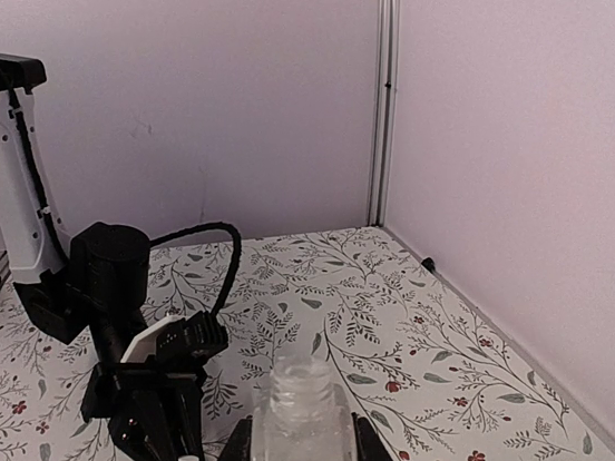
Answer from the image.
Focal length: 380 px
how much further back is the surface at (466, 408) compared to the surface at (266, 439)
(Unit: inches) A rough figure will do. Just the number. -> 10
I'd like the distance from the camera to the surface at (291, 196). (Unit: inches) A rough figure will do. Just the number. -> 29
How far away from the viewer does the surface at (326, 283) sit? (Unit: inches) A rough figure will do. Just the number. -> 22
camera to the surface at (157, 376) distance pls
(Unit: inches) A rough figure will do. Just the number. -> 10
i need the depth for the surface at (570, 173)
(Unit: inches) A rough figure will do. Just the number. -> 14
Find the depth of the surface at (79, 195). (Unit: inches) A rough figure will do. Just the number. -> 24
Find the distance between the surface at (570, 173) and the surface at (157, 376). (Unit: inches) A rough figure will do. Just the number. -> 18
